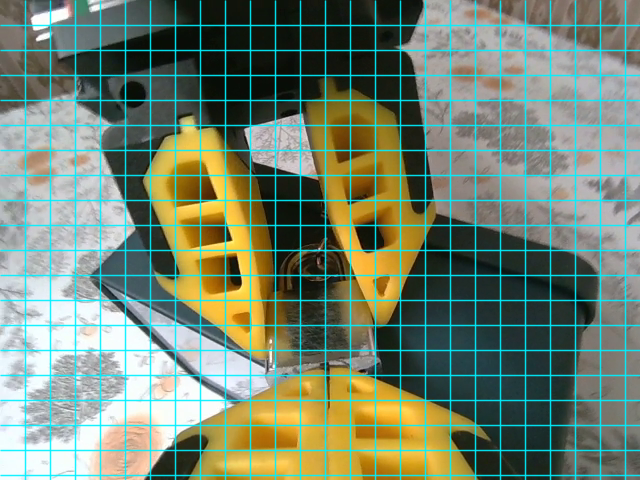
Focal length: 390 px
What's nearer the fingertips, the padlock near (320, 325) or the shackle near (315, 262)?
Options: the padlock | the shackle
the padlock
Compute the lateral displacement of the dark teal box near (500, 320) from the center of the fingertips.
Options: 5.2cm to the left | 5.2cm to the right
5.2cm to the right
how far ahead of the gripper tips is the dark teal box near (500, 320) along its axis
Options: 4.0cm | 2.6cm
2.6cm
